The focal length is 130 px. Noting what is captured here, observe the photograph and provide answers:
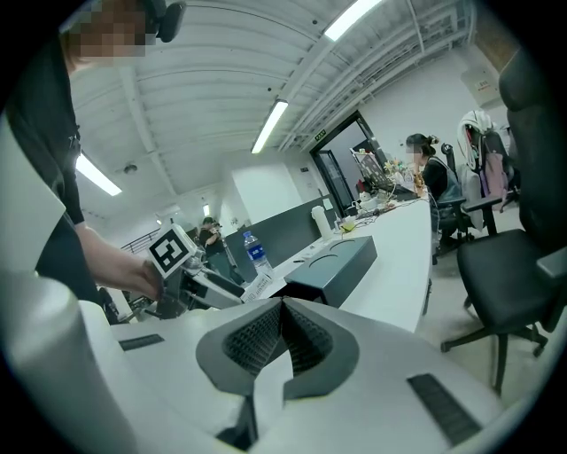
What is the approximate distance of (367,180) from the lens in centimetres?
113.0

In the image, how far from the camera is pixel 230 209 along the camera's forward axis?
322.5cm

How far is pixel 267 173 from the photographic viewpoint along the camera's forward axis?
9.385 ft

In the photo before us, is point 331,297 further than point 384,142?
No

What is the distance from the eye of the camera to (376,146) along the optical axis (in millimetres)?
2340

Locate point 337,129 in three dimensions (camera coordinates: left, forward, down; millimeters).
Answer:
(-1302, 2783, -2429)

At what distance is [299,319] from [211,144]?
2.86m

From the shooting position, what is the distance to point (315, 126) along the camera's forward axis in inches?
107.50

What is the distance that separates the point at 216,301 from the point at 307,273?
0.21 metres

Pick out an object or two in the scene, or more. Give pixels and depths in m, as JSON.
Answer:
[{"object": "dark teal container", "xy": [334, 262], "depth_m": 0.314}]

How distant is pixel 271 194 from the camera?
2.81 m

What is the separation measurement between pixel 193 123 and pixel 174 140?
41.3 cm

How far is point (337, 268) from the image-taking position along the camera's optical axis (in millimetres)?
277

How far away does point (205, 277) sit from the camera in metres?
0.21

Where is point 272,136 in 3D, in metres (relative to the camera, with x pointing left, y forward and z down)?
(0.265, 2.560, -1.971)

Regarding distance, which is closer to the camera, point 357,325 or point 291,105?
point 357,325

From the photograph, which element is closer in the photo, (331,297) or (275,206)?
(331,297)

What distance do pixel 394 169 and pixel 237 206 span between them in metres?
2.81
